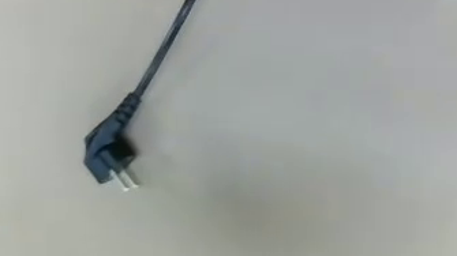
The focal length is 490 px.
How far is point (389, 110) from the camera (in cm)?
34.0
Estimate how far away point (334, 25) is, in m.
0.343
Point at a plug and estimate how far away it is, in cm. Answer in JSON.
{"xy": [111, 153], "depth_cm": 34.7}
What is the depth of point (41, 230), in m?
0.397
